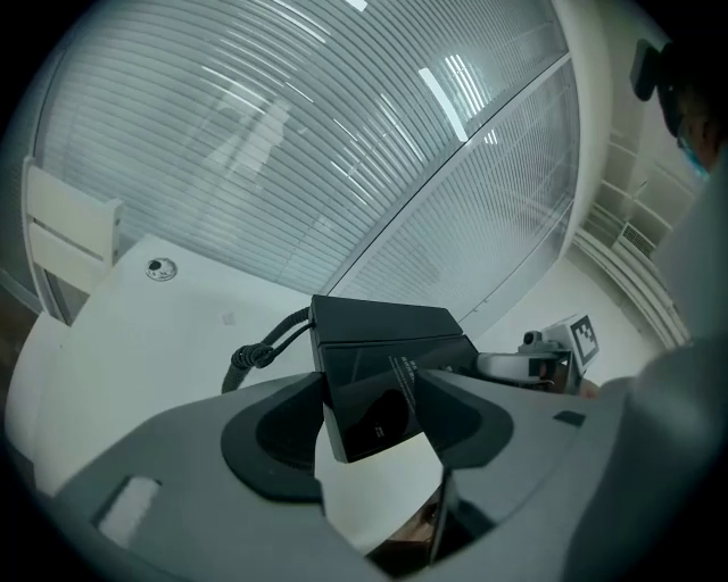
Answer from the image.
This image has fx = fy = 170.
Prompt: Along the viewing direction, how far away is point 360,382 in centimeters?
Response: Maybe 9.2 cm.

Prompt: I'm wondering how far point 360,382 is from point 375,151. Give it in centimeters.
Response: About 46.1 cm, straight-line.

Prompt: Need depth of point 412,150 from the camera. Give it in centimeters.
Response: Point 412,150 sits about 36.2 cm away.

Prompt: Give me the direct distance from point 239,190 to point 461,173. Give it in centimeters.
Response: Close to 61.2 cm.

